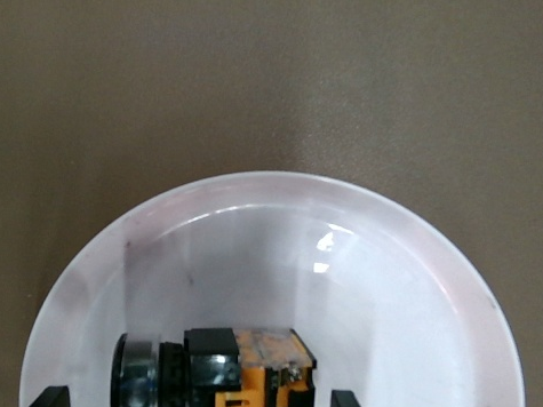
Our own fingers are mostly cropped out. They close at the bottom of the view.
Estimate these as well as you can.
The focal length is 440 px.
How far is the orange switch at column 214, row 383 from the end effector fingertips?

About 2.4 centimetres from the orange switch at column 214, row 383.

